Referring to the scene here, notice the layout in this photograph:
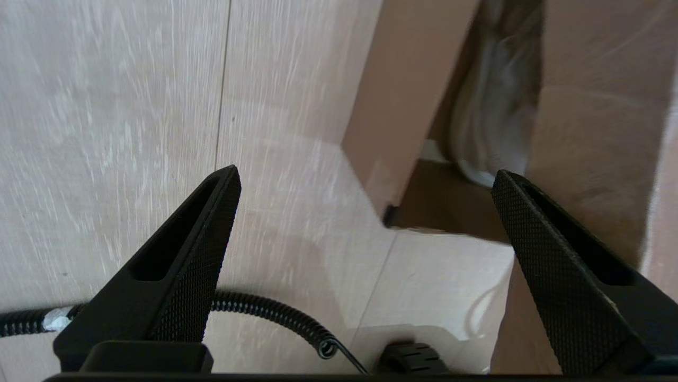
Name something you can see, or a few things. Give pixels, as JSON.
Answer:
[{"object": "white shoe", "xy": [492, 122]}]

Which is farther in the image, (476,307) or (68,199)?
(476,307)

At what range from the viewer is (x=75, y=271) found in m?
0.30

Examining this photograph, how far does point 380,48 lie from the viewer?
0.25 meters

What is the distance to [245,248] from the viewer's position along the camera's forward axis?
340 mm

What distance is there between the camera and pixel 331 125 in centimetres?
29.7

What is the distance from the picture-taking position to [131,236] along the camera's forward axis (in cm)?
29.9

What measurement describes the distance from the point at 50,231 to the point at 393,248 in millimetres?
323

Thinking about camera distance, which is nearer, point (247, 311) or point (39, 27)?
point (39, 27)

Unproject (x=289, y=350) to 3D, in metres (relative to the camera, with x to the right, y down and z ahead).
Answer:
(-0.062, 0.204, 0.442)

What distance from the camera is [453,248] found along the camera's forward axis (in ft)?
1.39

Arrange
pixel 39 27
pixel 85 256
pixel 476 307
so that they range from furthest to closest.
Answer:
pixel 476 307 > pixel 85 256 > pixel 39 27

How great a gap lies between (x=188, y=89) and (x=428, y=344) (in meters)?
0.47

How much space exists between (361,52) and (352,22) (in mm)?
23

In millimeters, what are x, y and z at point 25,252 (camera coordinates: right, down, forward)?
(-257, 50, 281)

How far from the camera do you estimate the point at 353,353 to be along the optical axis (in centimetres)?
47.7

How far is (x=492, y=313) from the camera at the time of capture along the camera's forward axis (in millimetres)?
528

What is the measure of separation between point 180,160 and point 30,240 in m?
0.14
